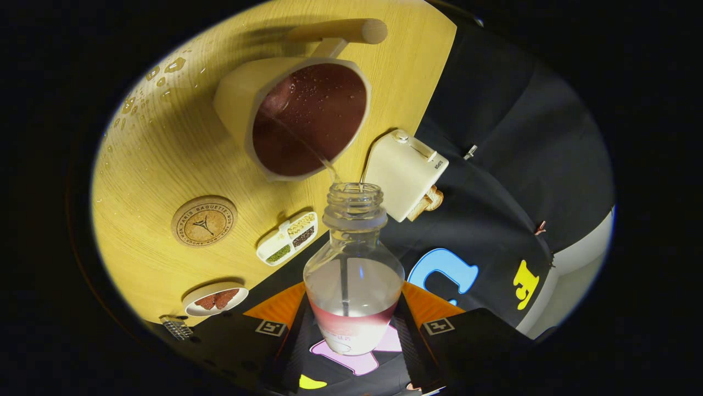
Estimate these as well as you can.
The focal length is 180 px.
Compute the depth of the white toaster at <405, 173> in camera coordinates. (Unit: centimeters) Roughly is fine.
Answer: 36 centimeters
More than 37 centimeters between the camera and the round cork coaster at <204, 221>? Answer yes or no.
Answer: no
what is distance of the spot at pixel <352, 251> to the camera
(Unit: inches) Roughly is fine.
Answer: 4 inches
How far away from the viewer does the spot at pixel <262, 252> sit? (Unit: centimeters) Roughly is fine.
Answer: 28 centimeters
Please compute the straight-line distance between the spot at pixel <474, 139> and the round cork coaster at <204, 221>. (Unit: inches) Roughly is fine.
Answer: 43 inches
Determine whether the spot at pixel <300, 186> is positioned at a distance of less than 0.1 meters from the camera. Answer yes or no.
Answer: no
